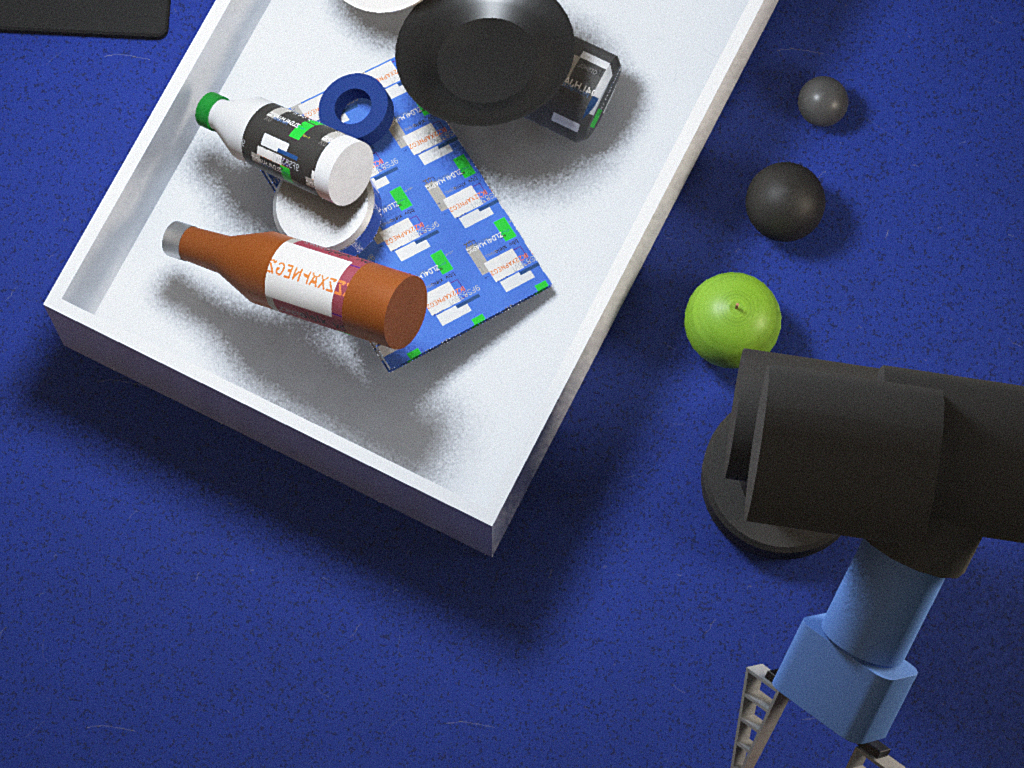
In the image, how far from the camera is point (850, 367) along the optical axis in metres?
2.247

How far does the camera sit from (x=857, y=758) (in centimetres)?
196.5

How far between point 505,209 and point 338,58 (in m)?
0.197

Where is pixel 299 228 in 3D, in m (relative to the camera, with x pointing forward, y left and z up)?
(2.393, 0.171, 0.125)

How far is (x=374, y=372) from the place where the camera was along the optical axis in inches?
97.14

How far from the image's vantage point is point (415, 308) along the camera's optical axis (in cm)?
232.8

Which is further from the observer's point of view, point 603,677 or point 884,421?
point 603,677

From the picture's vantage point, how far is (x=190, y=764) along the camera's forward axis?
7.824ft

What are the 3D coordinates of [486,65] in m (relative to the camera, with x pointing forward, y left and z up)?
(2.439, 0.021, 0.262)

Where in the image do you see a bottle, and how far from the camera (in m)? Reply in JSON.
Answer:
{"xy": [289, 146], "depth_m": 2.351}

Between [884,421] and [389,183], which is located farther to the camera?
[389,183]

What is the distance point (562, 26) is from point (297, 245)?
0.958 feet

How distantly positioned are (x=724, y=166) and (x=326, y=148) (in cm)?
37.5

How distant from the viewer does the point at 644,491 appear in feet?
8.025

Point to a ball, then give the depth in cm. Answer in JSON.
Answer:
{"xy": [785, 201], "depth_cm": 244.4}

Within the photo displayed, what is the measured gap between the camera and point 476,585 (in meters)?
2.425

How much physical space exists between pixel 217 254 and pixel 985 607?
68.7cm

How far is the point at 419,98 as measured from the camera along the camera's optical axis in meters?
2.413
